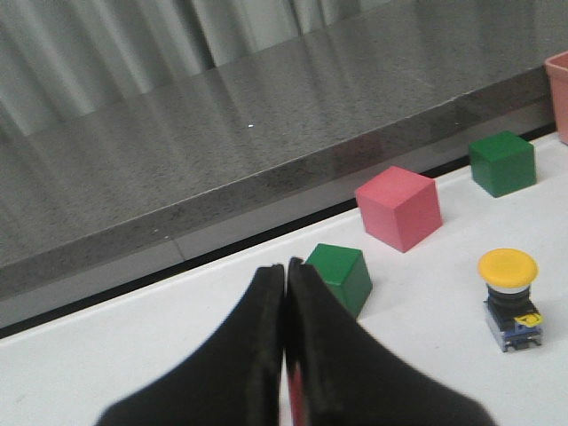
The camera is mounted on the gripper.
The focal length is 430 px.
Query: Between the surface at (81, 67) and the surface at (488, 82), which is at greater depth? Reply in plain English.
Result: The surface at (81, 67) is more distant.
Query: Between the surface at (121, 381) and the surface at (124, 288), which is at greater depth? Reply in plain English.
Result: The surface at (124, 288) is more distant.
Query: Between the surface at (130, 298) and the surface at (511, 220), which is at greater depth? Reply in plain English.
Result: The surface at (130, 298) is more distant.
